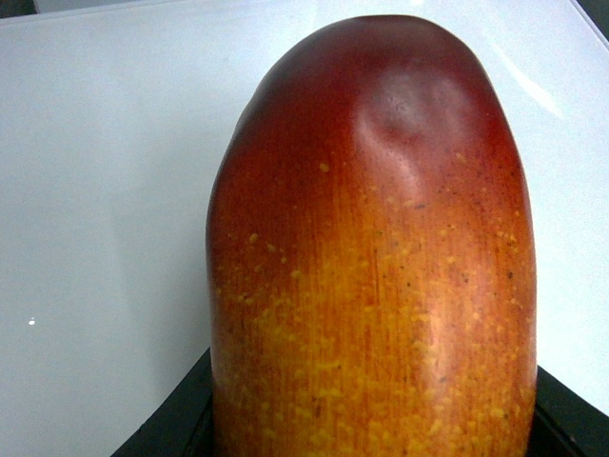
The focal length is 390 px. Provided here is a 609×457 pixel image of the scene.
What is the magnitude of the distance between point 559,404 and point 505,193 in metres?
0.04

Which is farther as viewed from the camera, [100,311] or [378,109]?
[100,311]

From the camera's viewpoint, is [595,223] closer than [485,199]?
No

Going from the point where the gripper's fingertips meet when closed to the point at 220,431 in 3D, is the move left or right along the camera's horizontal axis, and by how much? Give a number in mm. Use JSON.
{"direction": "left", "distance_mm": 25}

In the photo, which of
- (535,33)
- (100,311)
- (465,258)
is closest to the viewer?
(465,258)

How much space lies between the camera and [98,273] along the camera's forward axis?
11.6 centimetres

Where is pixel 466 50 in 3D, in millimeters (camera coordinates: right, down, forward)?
(29, -36, 73)

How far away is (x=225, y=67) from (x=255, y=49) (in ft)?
0.05

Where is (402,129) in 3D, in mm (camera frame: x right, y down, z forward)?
(14, -17, 61)

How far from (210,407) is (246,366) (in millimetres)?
15

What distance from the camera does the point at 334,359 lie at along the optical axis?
5.5cm

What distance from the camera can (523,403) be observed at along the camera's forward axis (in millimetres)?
63

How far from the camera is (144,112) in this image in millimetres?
136

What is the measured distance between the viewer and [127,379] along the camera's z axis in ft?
0.35

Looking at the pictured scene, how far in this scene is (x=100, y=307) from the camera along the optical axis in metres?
0.11

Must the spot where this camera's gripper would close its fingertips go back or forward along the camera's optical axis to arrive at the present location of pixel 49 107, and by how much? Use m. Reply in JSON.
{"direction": "forward", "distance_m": 0.035}

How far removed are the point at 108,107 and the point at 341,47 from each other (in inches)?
4.06

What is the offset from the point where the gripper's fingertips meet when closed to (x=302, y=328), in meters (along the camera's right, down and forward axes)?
(-0.010, -0.009, -0.044)

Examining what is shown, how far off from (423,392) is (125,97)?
13.8 centimetres

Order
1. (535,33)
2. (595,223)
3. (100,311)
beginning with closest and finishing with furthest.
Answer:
(100,311) < (595,223) < (535,33)

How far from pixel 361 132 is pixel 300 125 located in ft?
0.03

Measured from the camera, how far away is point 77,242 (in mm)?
120

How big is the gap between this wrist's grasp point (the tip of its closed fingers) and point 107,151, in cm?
9.9

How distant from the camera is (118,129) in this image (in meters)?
0.13

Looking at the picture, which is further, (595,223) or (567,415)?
(595,223)

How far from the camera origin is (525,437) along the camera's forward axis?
6.5 cm

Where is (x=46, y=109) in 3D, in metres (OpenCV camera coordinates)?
(-0.095, -0.045, 0.135)
